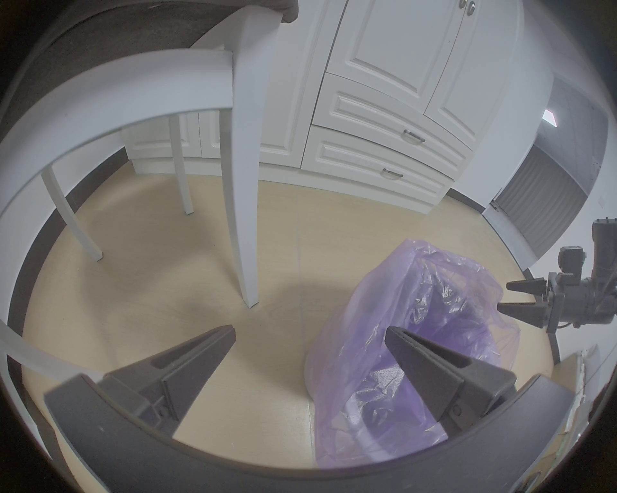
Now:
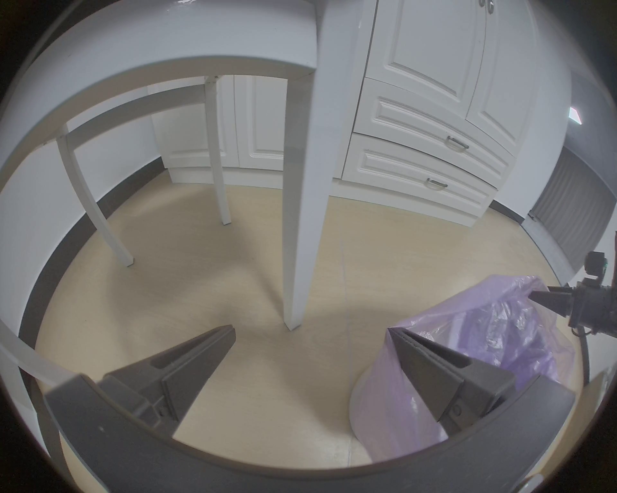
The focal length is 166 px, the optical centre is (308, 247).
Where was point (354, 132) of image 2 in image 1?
[312, 124]
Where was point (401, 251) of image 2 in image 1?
[354, 236]
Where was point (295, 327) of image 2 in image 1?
[253, 305]
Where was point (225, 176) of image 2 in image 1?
[186, 165]
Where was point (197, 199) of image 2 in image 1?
[160, 190]
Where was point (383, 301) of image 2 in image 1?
[334, 280]
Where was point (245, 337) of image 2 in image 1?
[210, 316]
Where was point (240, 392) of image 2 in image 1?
hidden
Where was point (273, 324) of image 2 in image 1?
[233, 303]
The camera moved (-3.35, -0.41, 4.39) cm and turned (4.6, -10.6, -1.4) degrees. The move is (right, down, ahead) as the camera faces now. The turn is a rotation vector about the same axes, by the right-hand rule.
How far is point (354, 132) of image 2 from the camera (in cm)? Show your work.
In image 1: (312, 124)
Lens distortion: too large to triangulate
Depth ≈ 47.3 cm
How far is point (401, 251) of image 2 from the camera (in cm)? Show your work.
In image 1: (354, 236)
Lens distortion: too large to triangulate
Depth ≈ 48.9 cm
